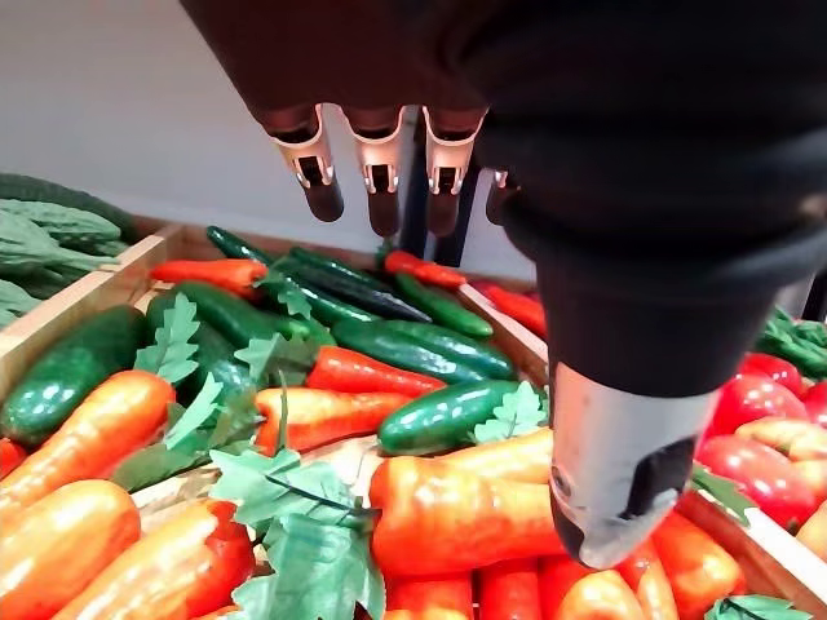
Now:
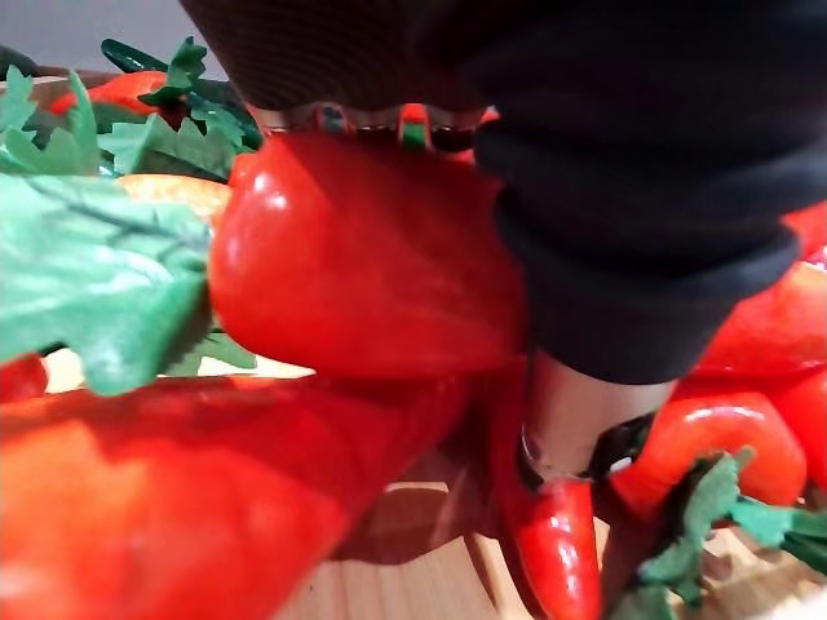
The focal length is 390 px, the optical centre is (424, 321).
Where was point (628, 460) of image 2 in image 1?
on the gripper
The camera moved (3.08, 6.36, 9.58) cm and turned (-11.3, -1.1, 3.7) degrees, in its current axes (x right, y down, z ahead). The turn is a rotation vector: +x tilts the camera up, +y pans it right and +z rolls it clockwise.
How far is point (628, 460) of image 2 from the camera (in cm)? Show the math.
In image 1: it moves with the camera, so can't triangulate
Depth by eye ~ 8.8 cm
